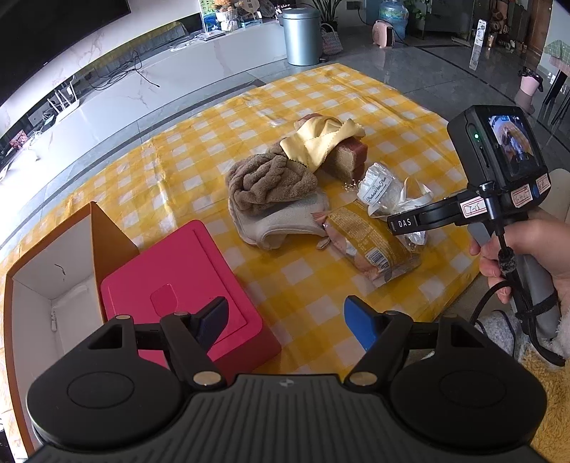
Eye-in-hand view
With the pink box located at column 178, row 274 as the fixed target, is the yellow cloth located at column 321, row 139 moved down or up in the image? down
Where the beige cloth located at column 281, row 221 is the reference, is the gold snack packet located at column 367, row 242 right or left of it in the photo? right
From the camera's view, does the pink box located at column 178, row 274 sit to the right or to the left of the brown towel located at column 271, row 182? left
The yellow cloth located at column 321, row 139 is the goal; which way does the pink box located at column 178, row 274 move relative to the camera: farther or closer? farther
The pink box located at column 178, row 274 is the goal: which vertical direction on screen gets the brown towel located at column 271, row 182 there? down
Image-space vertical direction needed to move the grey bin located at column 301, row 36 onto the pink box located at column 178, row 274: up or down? down
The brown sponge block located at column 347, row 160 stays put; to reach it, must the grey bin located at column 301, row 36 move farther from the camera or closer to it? closer
